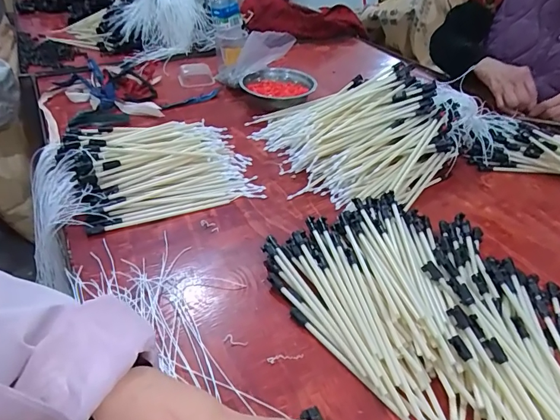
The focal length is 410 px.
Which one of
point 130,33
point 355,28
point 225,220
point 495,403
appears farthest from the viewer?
point 355,28

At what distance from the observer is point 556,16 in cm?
83.7

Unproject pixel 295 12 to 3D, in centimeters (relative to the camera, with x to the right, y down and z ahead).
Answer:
(4.5, -59.3, 122.1)

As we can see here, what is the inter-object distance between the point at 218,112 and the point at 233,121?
0.065 m

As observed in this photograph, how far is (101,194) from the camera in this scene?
56.0 cm

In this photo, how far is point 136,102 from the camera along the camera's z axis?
83.6cm

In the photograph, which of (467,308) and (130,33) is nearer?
(467,308)

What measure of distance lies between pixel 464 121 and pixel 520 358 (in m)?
0.462

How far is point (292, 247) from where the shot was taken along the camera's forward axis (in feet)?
1.681

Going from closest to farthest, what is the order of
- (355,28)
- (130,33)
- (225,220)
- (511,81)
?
1. (225,220)
2. (511,81)
3. (130,33)
4. (355,28)

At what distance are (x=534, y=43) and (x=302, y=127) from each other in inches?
23.08

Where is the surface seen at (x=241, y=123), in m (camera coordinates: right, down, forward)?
(-0.078, -0.175, 0.826)

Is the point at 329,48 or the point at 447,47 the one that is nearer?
the point at 447,47

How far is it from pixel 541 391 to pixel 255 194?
1.394ft

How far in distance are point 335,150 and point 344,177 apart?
1.91 inches

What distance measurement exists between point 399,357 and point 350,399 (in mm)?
64

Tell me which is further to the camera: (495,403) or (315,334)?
(315,334)

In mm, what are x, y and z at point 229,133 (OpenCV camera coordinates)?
(-96, -147, 781)

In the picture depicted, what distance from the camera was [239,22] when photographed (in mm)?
981

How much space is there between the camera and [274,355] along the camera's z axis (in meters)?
0.416

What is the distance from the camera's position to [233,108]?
0.879m

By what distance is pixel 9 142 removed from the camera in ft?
4.002

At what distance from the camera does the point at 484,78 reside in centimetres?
86.8
